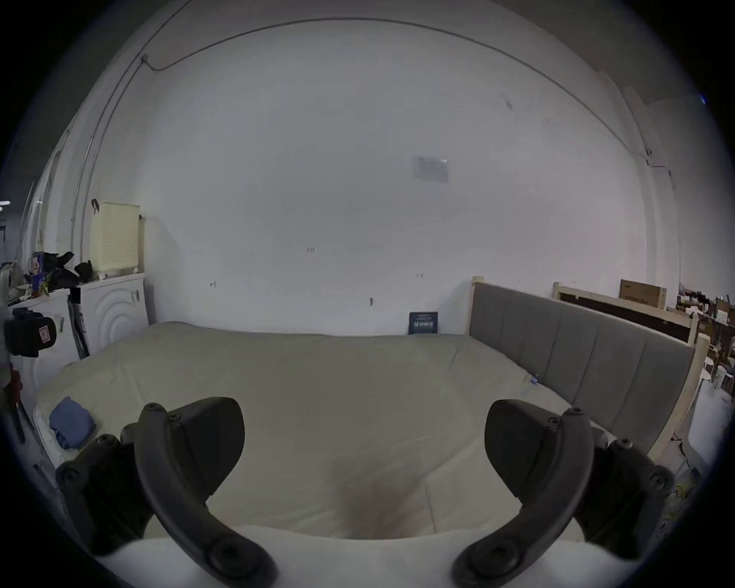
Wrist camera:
Tell me the distance from the camera to the olive-green bed sheet at 337,379. A rough figure will do.
Answer:
71 cm
Tell me the distance from the camera to the spot at 458,400. A rough figure will do.
Answer:
56 cm
Tell me the distance from the camera to the spot at 511,354. A rough figure will do.
Answer:
74 cm
Tell me the distance from the camera to the spot at 298,463. A rough figure will do.
Answer:
35 cm
Tell me the distance from the camera to the spot at 184,344. A rough figure will do.
Answer:
82 cm
Tell me the distance from the camera to the spot at 538,165. A rough figure will do.
Answer:
110 cm
